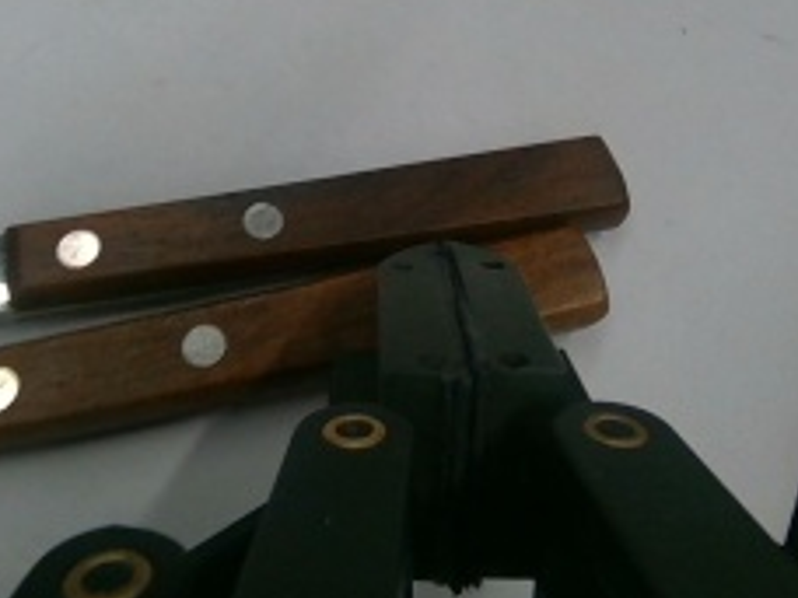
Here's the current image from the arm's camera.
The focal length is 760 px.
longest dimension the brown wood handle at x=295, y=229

The estimate for the length of the brown wood handle at x=295, y=229 is 96 millimeters.

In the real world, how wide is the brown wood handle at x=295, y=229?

The width across the brown wood handle at x=295, y=229 works out to 13 millimeters.

